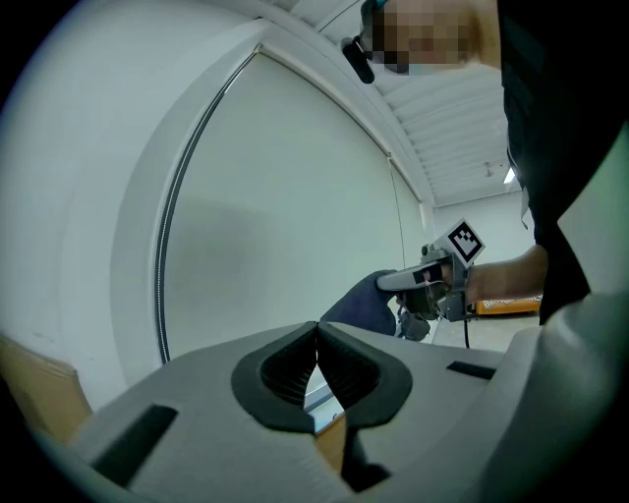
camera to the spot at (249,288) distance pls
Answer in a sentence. In this image, the depth of the spot at (249,288) is roughly 42.6 cm.
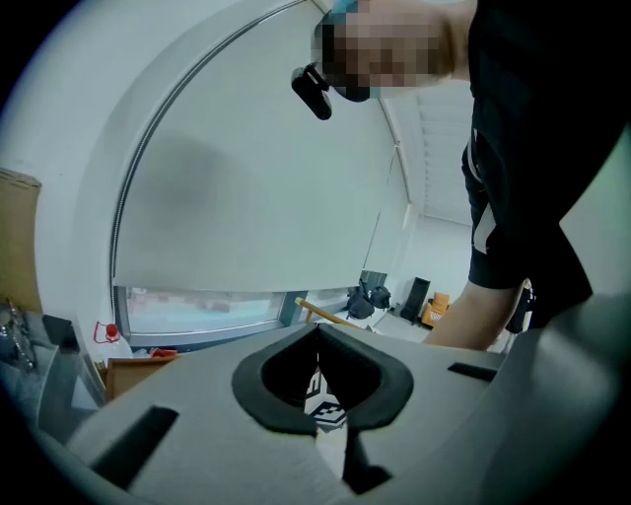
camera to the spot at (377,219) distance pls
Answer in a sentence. In this image, the depth of the spot at (377,219) is roughly 149.0 cm.
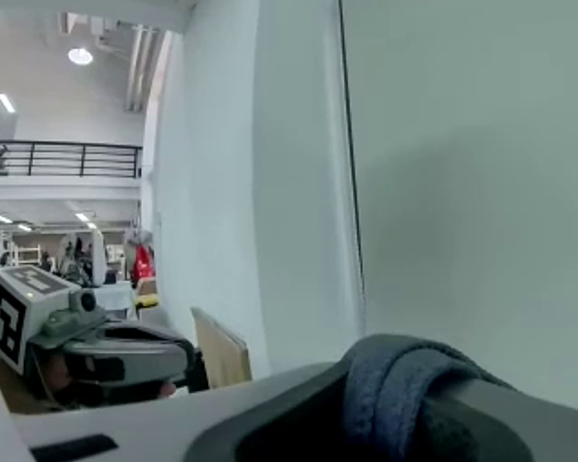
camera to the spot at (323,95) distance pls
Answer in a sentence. In this image, the depth of the spot at (323,95) is roughly 61.4 cm.
